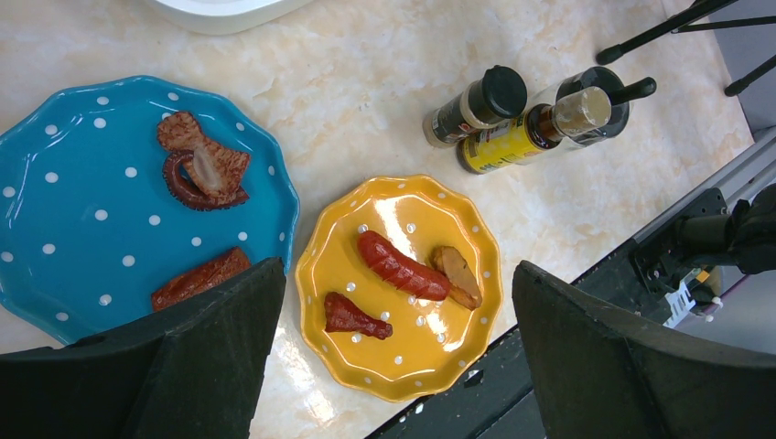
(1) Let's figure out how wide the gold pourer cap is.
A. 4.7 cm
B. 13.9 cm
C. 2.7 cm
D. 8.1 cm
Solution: C
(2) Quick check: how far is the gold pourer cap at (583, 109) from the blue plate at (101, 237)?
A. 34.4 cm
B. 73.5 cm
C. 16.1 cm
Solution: A
